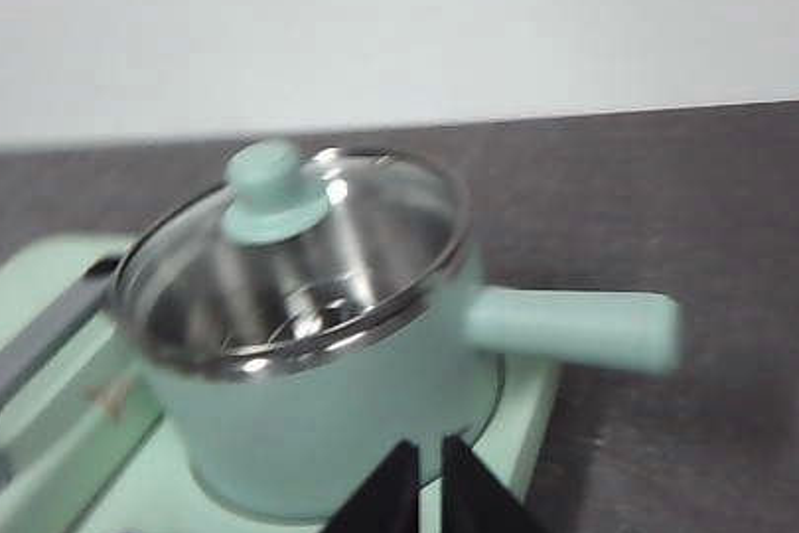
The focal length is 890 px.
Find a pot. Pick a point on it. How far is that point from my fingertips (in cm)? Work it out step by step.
Where the fingertips would meet: at (433, 469), depth ≈ 12.3 cm
Pot: at (255, 318), depth ≈ 41.2 cm
Forward = object depth - fingertip depth = 41.2 - 12.3 = 28.9 cm
Right of the fingertips ≈ -8.0 cm
Down from the fingertips ≈ 0.0 cm
Straight-line distance = sqrt(forward^2 + right^2 + down^2) = sqrt(28.9^2 + (-8.0)^2 + 0.0^2) = 30.0 cm
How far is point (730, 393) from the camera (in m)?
0.46
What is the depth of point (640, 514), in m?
0.41
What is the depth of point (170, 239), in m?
0.42
